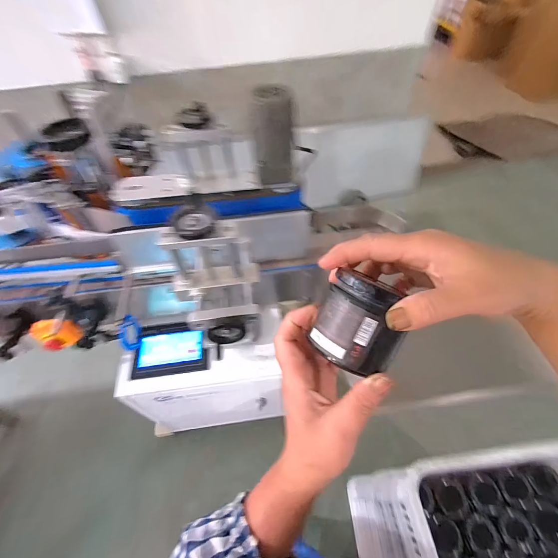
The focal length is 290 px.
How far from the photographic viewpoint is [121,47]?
4.841 feet

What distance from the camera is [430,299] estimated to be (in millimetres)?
180

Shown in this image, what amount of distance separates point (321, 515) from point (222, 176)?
1.141m

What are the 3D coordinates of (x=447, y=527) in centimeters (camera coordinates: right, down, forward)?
(33.3, 49.0, 58.0)

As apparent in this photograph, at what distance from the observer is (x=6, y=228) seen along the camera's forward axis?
0.847 metres

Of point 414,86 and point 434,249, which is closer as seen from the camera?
point 434,249

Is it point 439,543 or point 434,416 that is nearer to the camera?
point 439,543

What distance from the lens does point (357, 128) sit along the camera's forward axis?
205.3 centimetres

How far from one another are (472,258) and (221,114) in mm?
1489

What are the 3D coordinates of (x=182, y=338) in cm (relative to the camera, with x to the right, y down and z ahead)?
(-27.3, 16.7, 83.1)

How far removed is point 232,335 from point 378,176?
206.1 cm

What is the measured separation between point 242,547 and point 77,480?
1738 millimetres

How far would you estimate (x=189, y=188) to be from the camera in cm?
71.8

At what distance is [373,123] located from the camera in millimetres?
2052

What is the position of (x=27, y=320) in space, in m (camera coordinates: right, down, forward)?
(-0.669, 0.111, 0.782)

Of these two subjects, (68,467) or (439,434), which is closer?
(439,434)

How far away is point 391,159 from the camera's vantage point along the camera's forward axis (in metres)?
2.201

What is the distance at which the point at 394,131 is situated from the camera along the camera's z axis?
6.924ft

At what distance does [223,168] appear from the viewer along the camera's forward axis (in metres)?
0.705

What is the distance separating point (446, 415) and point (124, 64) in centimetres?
204.5

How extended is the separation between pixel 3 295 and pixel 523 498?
1216 millimetres

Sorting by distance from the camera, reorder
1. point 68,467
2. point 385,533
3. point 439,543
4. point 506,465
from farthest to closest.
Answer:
point 68,467, point 385,533, point 439,543, point 506,465

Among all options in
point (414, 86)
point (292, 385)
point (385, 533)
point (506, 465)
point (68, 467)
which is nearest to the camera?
point (292, 385)
